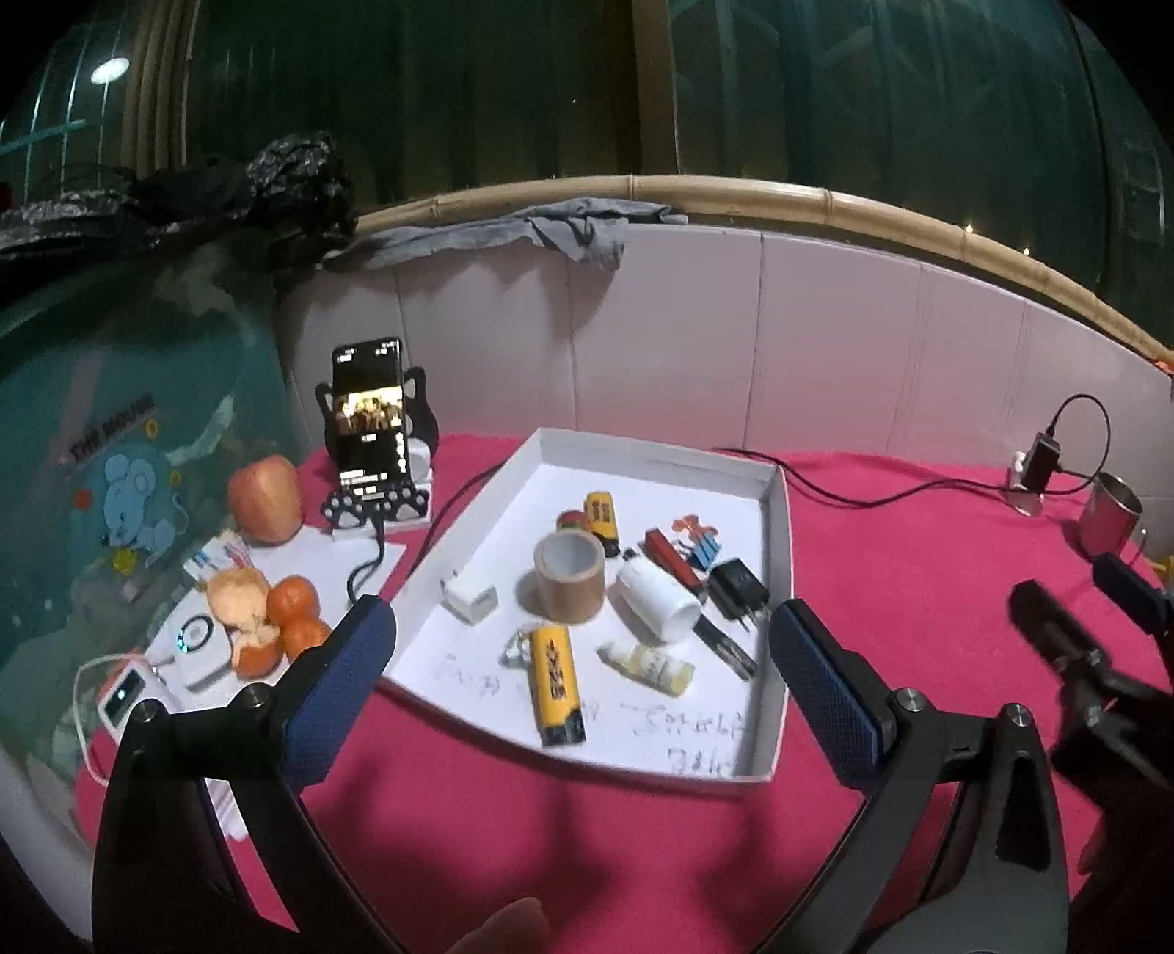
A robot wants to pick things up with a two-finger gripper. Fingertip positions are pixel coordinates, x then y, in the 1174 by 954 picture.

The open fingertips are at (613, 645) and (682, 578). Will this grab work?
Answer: Yes

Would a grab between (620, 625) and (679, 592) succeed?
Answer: Yes

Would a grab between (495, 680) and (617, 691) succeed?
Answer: Yes

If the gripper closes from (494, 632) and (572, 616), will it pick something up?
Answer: No

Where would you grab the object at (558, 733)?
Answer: [[518, 693], [594, 675]]

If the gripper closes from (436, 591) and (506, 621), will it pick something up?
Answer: No

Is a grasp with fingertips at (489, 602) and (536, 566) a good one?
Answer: No

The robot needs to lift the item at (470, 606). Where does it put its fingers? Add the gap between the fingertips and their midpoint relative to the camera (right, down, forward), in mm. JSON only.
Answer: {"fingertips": [[438, 633], [501, 576]], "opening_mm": 69, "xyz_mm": [-80, 91, 318]}

